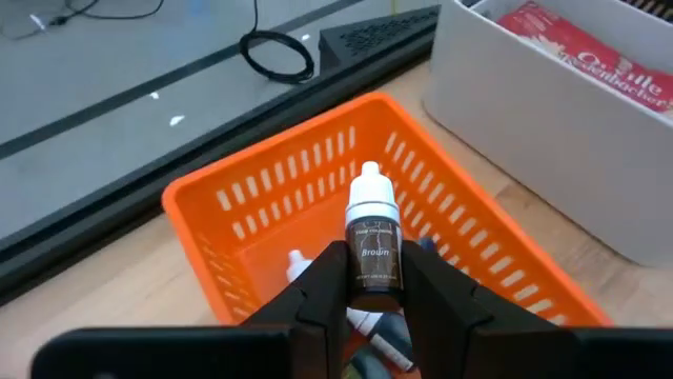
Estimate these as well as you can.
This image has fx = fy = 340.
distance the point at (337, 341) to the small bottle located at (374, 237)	3.3 cm
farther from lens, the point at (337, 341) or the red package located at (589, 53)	the red package located at (589, 53)
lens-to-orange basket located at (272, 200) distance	16.9 cm
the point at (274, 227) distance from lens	18.1 cm
